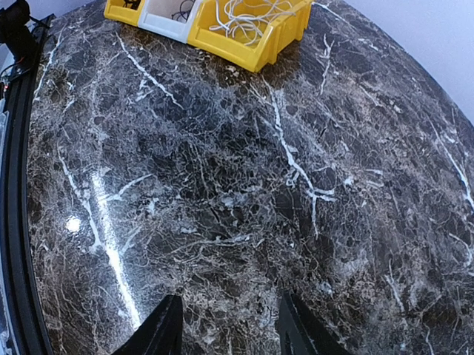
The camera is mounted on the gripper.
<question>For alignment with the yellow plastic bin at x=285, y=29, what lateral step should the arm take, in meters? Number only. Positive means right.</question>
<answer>0.076</answer>
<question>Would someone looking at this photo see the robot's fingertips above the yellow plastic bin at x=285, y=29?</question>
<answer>no</answer>
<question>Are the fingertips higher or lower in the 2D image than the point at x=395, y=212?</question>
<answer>lower</answer>
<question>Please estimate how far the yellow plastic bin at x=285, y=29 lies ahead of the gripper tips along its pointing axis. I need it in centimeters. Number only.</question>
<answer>30.6</answer>
